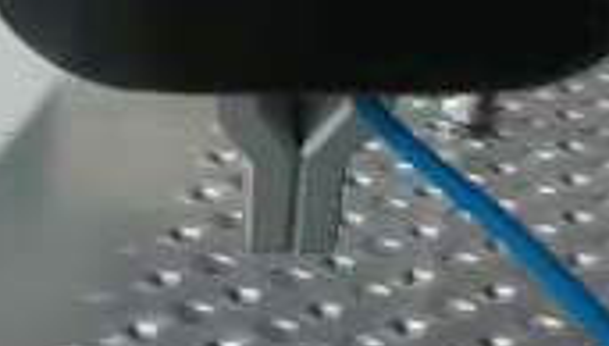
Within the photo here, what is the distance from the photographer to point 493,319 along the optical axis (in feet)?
0.860

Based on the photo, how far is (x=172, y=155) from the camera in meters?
0.311

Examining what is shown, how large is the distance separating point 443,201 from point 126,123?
97 mm

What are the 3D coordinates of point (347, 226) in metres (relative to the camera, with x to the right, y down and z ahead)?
(0.011, 0.014, 0.294)

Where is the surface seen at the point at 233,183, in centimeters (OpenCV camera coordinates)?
(-2.0, 0.3, 30.2)

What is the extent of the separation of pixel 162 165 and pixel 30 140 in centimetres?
4.0

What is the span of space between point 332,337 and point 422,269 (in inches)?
1.48

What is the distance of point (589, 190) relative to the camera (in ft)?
1.038

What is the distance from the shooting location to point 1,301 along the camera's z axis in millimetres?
249

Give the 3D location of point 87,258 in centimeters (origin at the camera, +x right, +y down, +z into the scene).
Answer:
(-5.4, 2.1, 26.5)

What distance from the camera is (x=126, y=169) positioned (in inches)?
11.90

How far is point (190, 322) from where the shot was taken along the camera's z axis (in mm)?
250

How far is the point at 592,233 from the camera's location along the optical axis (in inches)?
11.71

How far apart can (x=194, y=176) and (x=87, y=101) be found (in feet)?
0.175

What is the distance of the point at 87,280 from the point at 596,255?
0.132m

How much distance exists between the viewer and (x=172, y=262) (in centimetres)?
26.8

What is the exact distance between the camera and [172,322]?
0.816 feet
